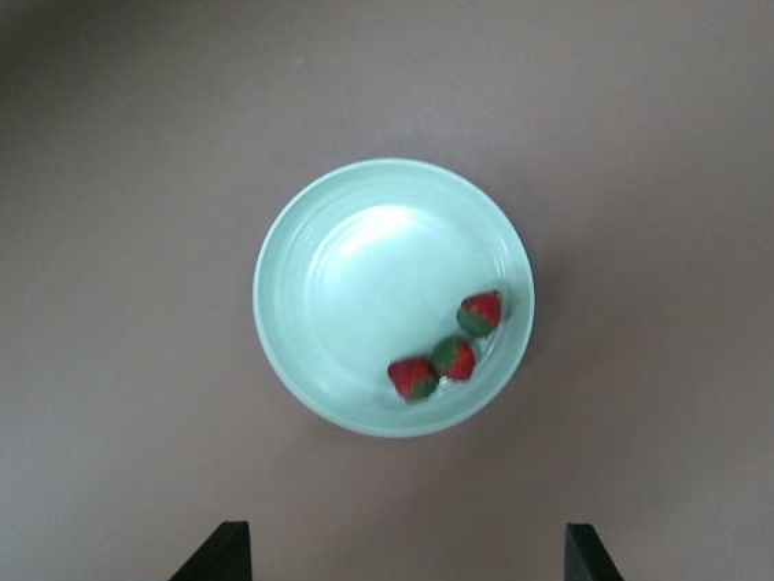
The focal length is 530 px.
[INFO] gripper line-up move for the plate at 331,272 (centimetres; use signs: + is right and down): [-7.2, -8.6]
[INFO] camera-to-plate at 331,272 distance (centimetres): 38.9
